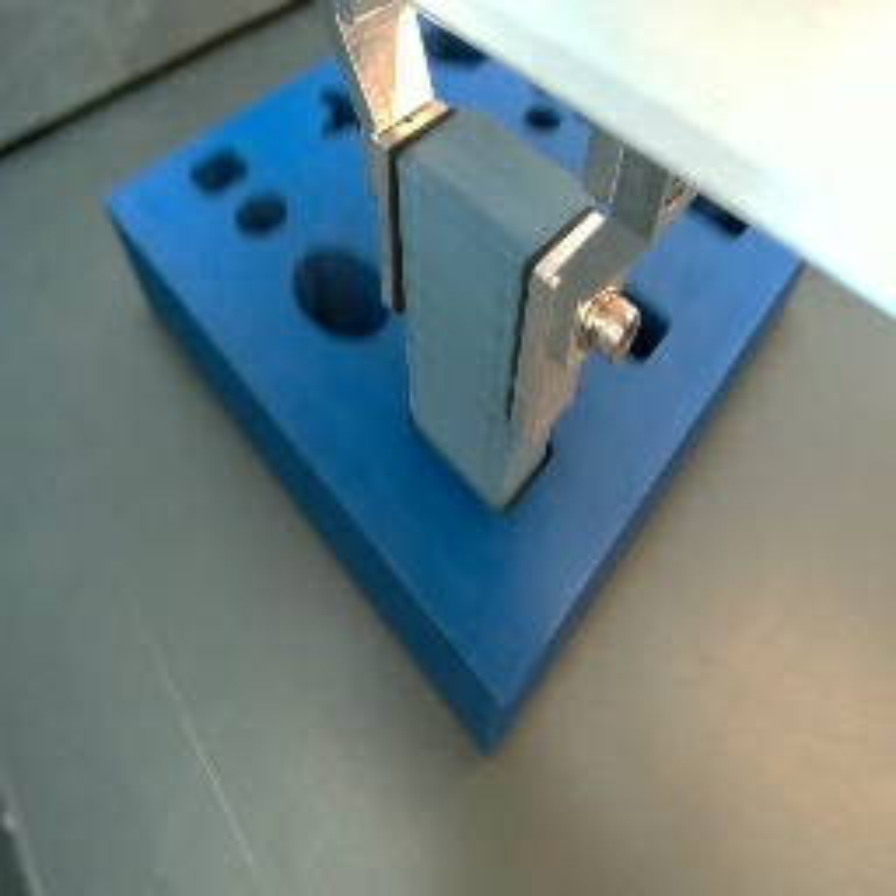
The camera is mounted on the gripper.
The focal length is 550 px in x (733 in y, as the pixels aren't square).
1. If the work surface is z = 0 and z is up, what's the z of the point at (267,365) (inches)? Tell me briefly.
It's 1.9 in up.
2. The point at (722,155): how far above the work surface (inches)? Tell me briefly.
It's 5.9 in up.
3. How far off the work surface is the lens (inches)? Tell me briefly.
It's 7.4 in up.
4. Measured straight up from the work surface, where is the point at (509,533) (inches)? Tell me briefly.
It's 1.9 in up.
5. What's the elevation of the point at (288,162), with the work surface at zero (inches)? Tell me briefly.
Its height is 1.9 in.
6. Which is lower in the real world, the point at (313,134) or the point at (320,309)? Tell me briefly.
The point at (320,309) is lower.
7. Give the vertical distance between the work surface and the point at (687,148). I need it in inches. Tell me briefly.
Its height is 5.8 in.
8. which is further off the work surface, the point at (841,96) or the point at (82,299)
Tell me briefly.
It's the point at (841,96).
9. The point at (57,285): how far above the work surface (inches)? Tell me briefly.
Its height is 0.0 in.
